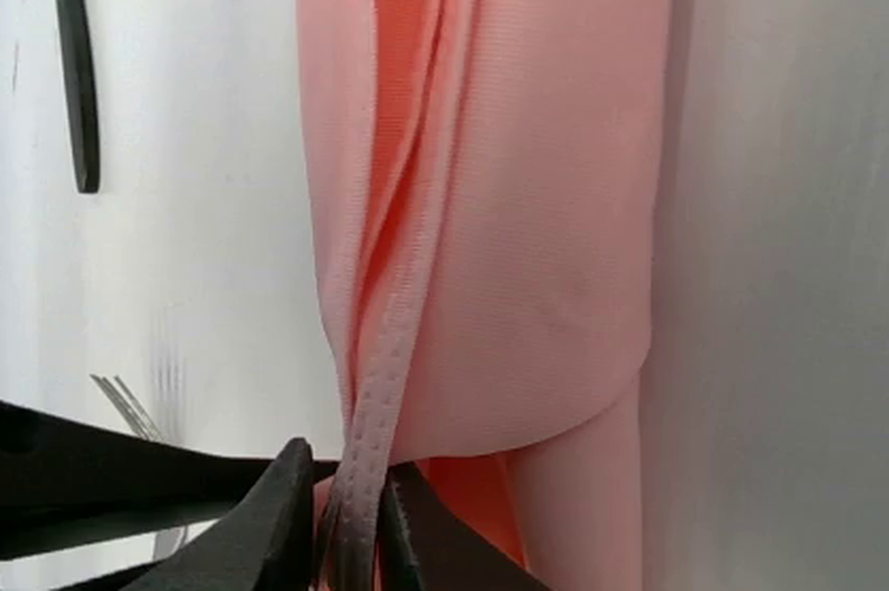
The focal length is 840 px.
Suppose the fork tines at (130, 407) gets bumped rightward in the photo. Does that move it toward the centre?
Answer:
yes
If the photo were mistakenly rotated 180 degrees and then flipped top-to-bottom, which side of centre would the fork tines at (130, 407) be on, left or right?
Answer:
right
